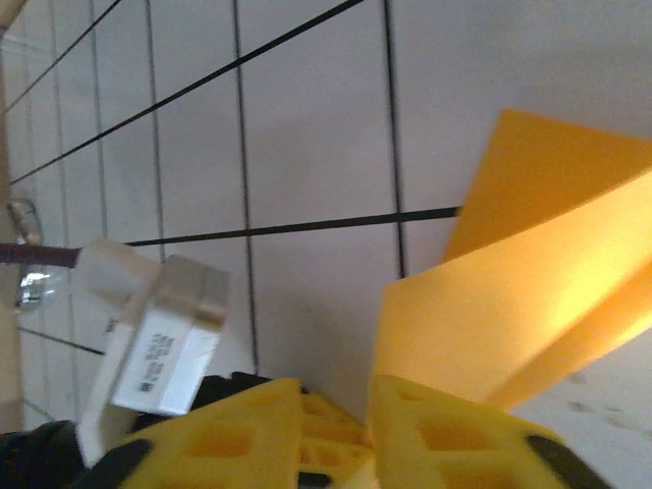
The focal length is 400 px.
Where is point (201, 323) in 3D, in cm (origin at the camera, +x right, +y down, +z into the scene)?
(-3.7, 2.2, 12.1)

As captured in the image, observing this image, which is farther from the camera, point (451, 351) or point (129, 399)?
point (451, 351)

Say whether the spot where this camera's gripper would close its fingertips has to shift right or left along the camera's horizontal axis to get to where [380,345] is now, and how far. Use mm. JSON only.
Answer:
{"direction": "right", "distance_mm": 20}

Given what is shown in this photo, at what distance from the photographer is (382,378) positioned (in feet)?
0.284

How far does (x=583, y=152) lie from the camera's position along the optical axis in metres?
0.127

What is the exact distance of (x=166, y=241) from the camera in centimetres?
29.5

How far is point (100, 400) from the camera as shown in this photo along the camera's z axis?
121 millimetres

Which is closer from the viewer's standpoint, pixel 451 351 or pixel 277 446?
pixel 277 446

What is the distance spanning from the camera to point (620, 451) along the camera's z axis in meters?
0.125

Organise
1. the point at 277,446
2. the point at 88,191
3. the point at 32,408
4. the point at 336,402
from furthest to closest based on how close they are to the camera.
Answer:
the point at 32,408, the point at 88,191, the point at 336,402, the point at 277,446

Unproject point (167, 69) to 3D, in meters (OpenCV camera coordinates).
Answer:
(-0.113, -0.128, 0.284)

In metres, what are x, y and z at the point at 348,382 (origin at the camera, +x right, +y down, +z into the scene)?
(0.011, 0.064, 0.193)

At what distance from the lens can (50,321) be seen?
1.552 feet

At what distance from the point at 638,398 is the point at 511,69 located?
0.376 feet

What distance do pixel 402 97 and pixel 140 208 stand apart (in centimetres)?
23.6

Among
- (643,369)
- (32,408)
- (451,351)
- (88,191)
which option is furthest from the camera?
(32,408)

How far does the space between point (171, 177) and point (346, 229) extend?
0.160 m

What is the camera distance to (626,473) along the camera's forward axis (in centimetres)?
12.5

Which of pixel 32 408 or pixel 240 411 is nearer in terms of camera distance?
pixel 240 411

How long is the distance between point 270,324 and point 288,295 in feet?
0.075

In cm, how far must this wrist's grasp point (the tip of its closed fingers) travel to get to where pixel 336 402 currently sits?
11.3

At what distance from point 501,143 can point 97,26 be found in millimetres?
378

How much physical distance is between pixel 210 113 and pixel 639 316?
23.9cm

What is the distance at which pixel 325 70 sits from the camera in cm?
19.4

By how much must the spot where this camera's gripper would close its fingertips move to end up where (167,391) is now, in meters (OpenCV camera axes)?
(-0.052, 0.010, 0.032)

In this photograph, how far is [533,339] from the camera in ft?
0.437

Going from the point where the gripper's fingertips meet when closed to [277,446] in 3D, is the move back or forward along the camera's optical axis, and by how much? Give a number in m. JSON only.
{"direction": "back", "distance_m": 0.031}
